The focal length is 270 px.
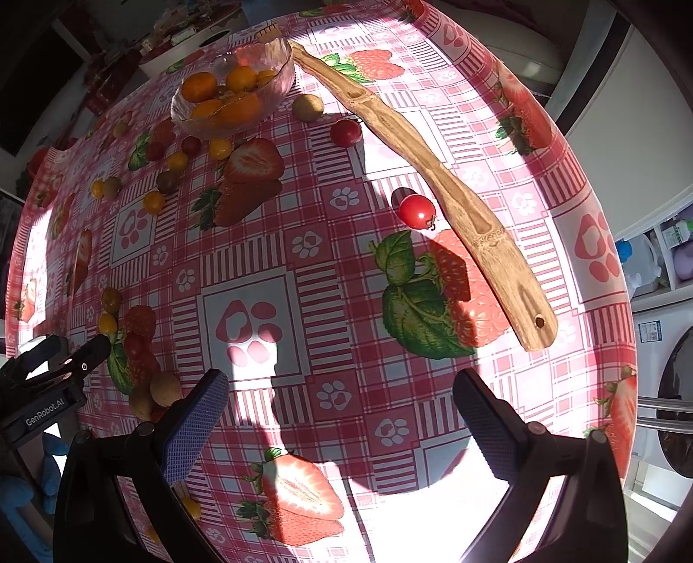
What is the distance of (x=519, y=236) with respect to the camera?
14.7cm

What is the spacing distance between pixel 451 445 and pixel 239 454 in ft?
0.480

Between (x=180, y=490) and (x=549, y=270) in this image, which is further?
(x=180, y=490)

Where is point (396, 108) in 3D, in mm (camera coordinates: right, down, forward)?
(49, -161, 185)

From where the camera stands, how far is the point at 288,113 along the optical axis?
206 millimetres

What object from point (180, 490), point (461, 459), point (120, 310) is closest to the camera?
point (461, 459)

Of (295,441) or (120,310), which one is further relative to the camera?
(120,310)

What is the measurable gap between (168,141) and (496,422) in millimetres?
378

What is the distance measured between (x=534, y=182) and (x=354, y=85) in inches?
7.00

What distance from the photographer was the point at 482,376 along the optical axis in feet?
0.466

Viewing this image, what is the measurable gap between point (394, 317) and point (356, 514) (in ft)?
0.461

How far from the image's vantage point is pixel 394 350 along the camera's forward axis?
154 millimetres

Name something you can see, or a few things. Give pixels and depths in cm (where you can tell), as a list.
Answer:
- long bamboo scoop [433,182]: 16.1 cm
- washing machine [675,411]
- red cherry tomato [416,211]: 15.0 cm
- bowl [277,82]: 16.2 cm

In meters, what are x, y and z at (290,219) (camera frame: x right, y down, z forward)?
(-0.035, -0.054, 0.182)

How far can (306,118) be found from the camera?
18.7 centimetres

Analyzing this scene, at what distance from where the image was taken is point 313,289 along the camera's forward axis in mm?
170

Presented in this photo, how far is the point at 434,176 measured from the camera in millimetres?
161

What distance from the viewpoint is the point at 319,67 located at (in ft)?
0.670
